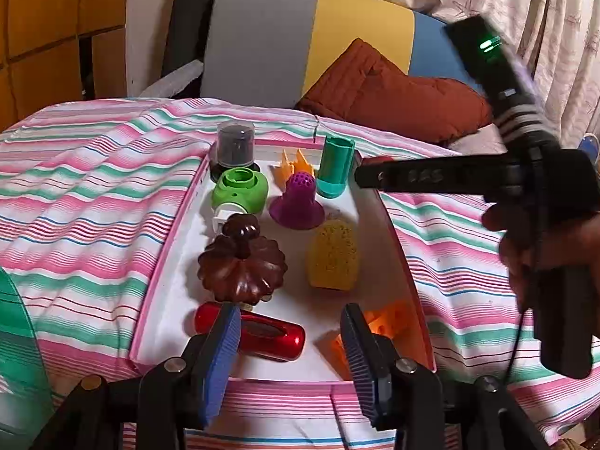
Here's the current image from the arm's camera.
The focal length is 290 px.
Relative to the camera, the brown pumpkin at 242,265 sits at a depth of 19.2cm.
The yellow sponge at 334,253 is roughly 4.2cm across.
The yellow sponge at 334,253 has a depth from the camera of 22.5cm.
